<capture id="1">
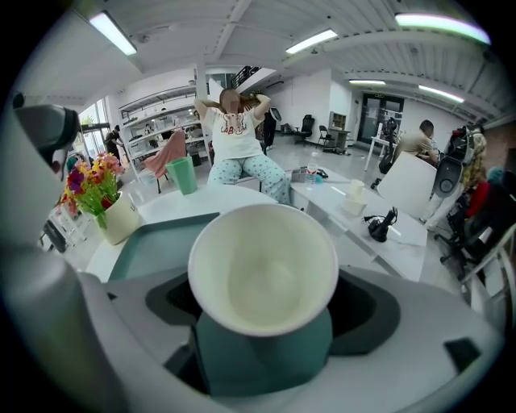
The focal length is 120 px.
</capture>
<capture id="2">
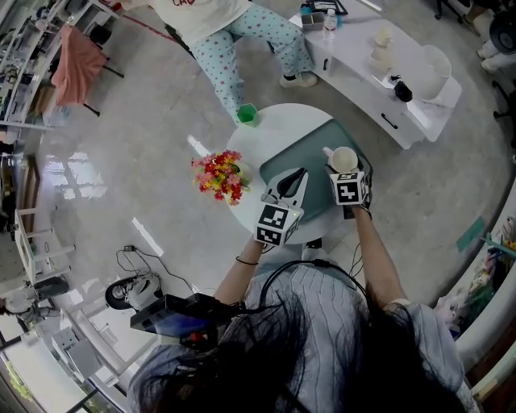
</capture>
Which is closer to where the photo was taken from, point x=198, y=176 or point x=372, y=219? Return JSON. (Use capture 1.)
{"result": "point x=372, y=219"}
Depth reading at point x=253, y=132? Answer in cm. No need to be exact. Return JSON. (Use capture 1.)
{"result_cm": 96}
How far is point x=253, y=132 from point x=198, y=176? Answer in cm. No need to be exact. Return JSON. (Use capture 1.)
{"result_cm": 178}
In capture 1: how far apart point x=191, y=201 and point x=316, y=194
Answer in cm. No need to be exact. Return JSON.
{"result_cm": 67}
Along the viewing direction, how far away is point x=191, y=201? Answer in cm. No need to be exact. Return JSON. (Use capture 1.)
{"result_cm": 29}
